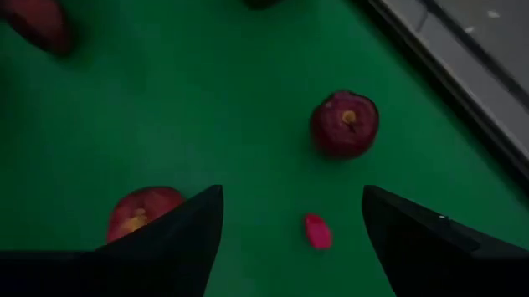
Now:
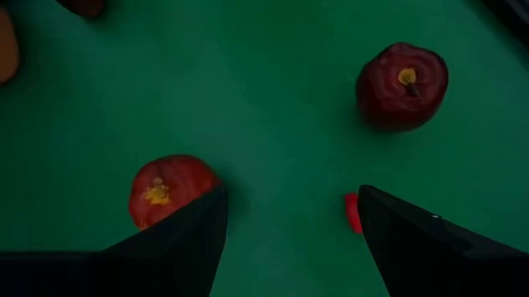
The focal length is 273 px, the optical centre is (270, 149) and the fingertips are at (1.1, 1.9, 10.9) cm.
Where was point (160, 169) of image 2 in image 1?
[142, 200]
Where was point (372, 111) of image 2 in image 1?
[323, 144]
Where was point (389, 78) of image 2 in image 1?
[335, 118]
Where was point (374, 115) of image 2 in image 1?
[325, 146]
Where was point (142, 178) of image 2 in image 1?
[122, 209]
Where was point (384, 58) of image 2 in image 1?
[330, 102]
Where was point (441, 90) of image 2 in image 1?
[375, 128]
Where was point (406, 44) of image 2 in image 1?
[347, 91]
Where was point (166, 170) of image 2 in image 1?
[145, 201]
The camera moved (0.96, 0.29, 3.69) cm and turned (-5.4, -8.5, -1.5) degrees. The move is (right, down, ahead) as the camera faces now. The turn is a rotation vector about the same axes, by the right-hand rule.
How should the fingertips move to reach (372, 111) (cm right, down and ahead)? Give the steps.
In image 1: (323, 144)
Lens distortion: small
Corrected for the turn = (323, 144) rotated by (5.4, 8.5, 1.5) degrees = (368, 119)
Disparity in y = 119 − 111 = 8 px, too small to triangulate
Estimated depth ≈ 22.1 cm
Right of the camera = (x − centre x) × depth ÷ focal length = (372 − 270) × 22.1 ÷ 273 = 8.3 cm
Down from the camera = (y − centre y) × depth ÷ focal length = (111 − 149) × 22.1 ÷ 273 = -3.1 cm
Offset = (right, down, depth) − fingertips = (8.3, -3.1, 22.1) − (1.1, 1.9, 10.9) = (7.2, -5.0, 11.2) cm
Between the fingers? no
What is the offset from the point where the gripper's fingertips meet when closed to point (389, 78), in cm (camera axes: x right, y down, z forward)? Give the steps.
In image 1: (335, 118)
Lens distortion: small
Corrected for the turn = (335, 118) rotated by (5.4, 8.5, 1.5) degrees = (382, 92)
Disparity in y = 92 − 78 = 14 px
Pixels from centre = 92 − 149 = -57 px
Depth = (focal length × move down − pixels from centre × move ahead) ÷ disparity = (273 × 0.29 − (-57) × 3.69) ÷ 14 = (79.17 − (-210.33)) ÷ 14 = 289.5 ÷ 14 = 20.7 cm
Right of the camera = (x − centre x) × depth ÷ focal length = (389 − 270) × 20.7 ÷ 273 = 9.0 cm
Down from the camera = (y − centre y) × depth ÷ focal length = (78 − 149) × 20.7 ÷ 273 = -5.4 cm
Offset = (right, down, depth) − fingertips = (9.0, -5.4, 20.7) − (1.1, 1.9, 10.9) = (7.9, -7.3, 9.8) cm
Between the fingers? no
